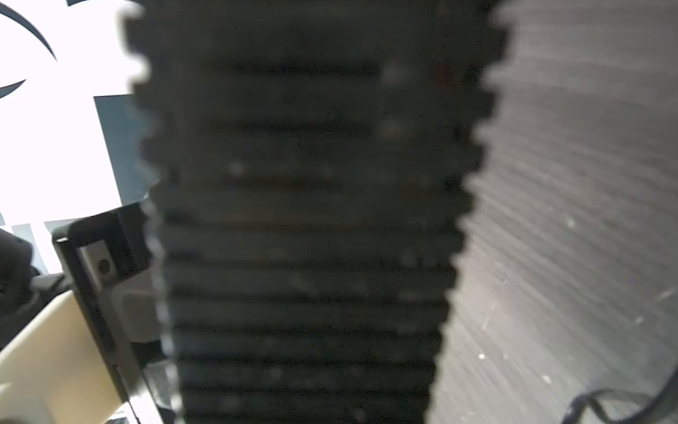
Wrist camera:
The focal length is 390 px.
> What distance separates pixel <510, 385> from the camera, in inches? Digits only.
5.7
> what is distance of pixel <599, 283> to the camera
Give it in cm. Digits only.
11.0
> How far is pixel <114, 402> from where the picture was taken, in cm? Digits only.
14.6
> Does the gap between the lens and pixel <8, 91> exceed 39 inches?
no
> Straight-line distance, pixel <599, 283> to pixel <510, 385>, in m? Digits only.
0.057
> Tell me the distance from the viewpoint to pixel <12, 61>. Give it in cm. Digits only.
49.5
